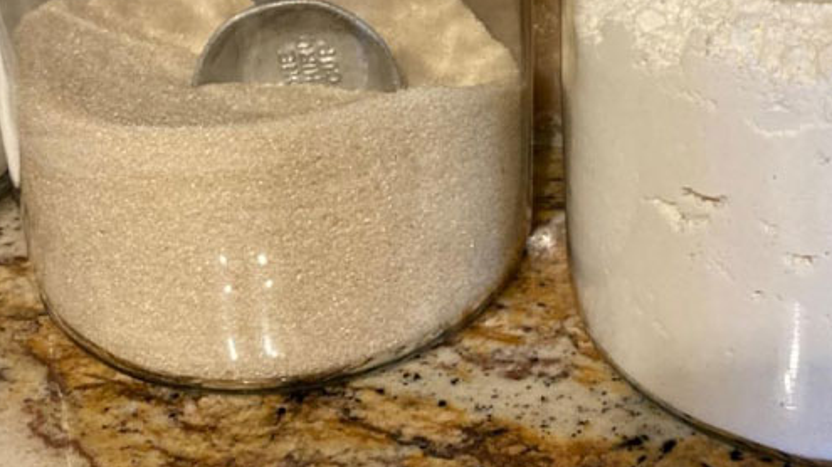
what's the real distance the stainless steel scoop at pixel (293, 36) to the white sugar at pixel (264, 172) 2.0 inches.
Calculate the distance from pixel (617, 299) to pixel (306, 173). 4.3 inches.
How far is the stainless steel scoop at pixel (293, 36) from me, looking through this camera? 24.0 inches.
